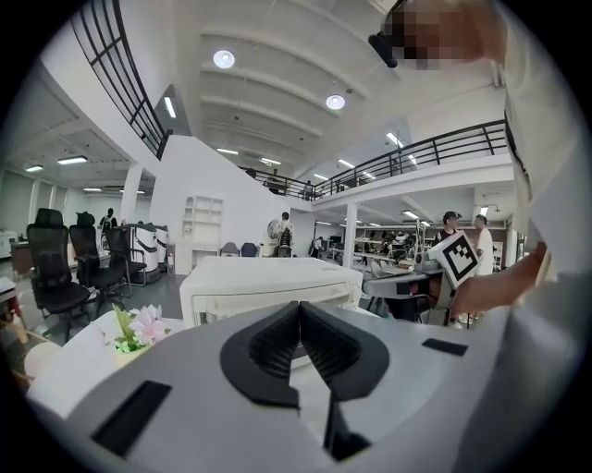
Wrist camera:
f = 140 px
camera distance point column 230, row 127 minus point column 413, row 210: 1.04 metres.
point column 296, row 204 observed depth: 5.77 metres.
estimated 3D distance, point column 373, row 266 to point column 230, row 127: 7.69 metres.
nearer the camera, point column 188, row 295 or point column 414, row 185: Point column 188, row 295.
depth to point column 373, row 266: 1.98 metres.
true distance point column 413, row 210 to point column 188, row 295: 6.03 metres.
